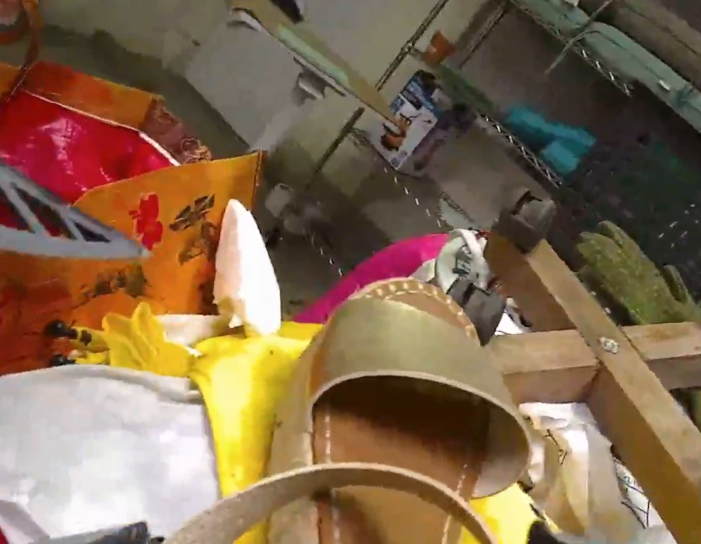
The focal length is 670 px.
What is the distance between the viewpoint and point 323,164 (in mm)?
2744

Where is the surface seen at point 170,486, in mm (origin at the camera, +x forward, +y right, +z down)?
(240, -68, 79)

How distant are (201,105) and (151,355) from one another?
3.180m

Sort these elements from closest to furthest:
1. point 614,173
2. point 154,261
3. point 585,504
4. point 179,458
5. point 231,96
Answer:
point 179,458 → point 154,261 → point 585,504 → point 614,173 → point 231,96

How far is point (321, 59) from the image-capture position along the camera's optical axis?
7.095 ft

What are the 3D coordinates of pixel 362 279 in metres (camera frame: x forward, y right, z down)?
(1.026, 0.019, 0.006)

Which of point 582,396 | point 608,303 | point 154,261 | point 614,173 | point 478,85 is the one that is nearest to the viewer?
point 154,261

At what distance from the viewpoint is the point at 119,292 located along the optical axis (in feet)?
1.207

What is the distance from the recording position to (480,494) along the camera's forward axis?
0.265m

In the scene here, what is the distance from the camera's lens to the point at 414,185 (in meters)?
2.721

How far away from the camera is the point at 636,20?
7.126ft

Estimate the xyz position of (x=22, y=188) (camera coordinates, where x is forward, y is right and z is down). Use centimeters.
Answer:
(13.6, -6.9, -1.9)

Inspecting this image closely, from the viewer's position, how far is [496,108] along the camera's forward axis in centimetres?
242.3

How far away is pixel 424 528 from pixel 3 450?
143 mm

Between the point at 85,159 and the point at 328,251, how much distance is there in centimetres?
224.1

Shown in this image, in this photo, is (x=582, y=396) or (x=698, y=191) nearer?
(x=582, y=396)

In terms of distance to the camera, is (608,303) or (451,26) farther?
(451,26)

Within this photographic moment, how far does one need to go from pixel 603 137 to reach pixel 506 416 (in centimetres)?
65.7

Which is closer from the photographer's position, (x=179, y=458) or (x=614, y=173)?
(x=179, y=458)

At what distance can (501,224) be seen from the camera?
0.550 m

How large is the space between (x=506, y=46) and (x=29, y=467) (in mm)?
2642

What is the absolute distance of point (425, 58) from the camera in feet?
8.264
